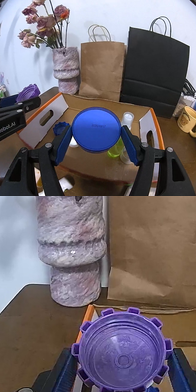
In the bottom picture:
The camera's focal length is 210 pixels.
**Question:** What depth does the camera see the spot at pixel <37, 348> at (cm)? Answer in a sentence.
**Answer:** From where the picture was taken, the spot at pixel <37, 348> is about 33.0 cm away.

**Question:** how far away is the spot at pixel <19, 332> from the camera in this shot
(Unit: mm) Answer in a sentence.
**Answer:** The spot at pixel <19, 332> has a depth from the camera of 365 mm.

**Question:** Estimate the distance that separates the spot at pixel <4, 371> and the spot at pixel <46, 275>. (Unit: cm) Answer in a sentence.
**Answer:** The distance separating the spot at pixel <4, 371> and the spot at pixel <46, 275> is roughly 29.3 cm.

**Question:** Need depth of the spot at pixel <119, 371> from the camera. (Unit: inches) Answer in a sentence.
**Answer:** From where the picture was taken, the spot at pixel <119, 371> is about 4.2 in away.

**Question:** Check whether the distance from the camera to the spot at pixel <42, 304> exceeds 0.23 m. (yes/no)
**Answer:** Yes.

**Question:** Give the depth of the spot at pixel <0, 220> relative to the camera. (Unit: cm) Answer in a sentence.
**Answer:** Along the camera's viewing axis, the spot at pixel <0, 220> is 48.3 cm out.

